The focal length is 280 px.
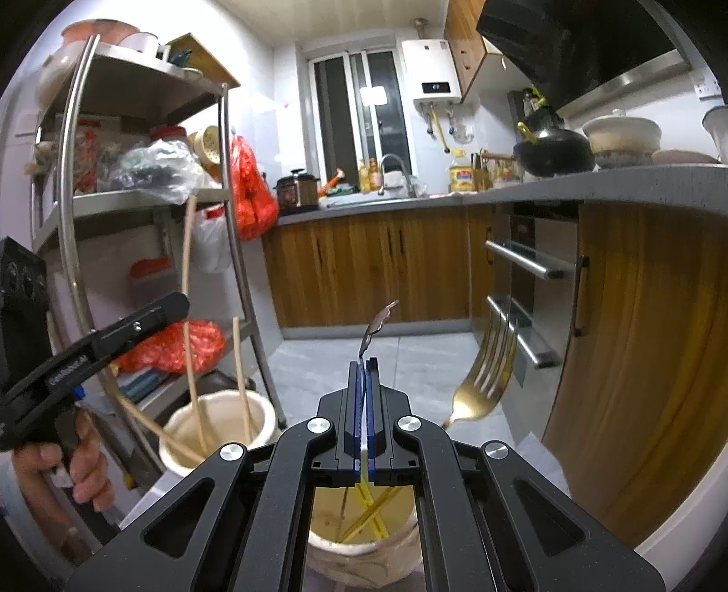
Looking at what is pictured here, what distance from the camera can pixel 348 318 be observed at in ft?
5.493

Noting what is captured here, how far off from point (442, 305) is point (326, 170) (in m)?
1.399

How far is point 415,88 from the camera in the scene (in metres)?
1.494

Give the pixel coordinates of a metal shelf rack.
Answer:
(68, 196)

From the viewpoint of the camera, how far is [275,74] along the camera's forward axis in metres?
1.591

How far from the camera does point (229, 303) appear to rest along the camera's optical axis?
4.109 ft

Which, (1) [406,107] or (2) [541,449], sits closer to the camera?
(2) [541,449]

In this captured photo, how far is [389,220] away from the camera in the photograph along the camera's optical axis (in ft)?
4.770

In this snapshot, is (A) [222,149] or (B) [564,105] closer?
(A) [222,149]

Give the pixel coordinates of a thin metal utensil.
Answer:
(376, 323)

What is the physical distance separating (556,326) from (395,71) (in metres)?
2.277

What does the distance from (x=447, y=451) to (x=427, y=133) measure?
2129 mm

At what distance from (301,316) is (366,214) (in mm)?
741

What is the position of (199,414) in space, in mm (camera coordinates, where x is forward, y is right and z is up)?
(162, -117, -80)

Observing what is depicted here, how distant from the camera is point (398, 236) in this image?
1474 mm

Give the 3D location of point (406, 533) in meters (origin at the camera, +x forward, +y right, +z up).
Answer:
(0.102, 0.021, -0.115)

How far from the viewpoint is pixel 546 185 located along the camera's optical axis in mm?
427

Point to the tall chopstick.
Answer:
(186,263)

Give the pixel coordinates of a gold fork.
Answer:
[482, 382]

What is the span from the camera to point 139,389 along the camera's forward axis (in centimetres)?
43.0
